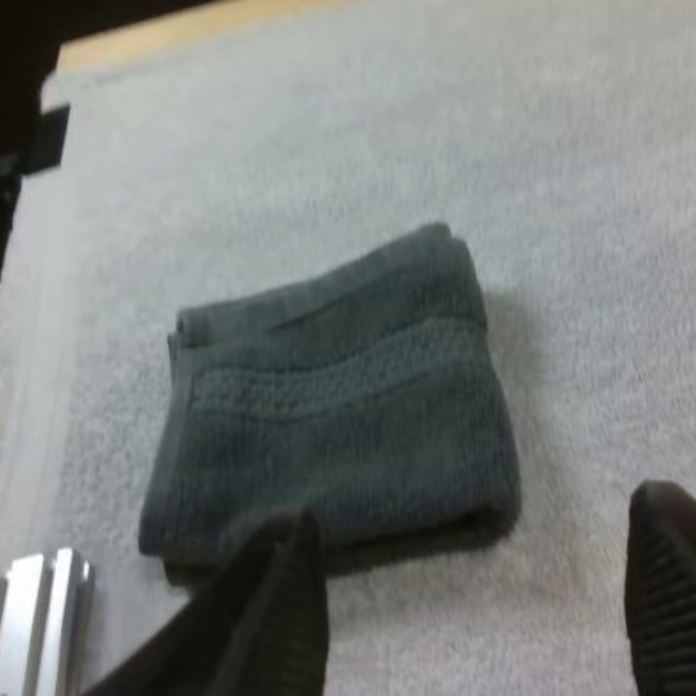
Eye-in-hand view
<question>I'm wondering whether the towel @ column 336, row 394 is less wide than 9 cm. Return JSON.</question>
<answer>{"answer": false}</answer>
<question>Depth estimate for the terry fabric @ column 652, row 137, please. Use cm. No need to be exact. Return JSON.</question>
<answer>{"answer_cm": 41}</answer>
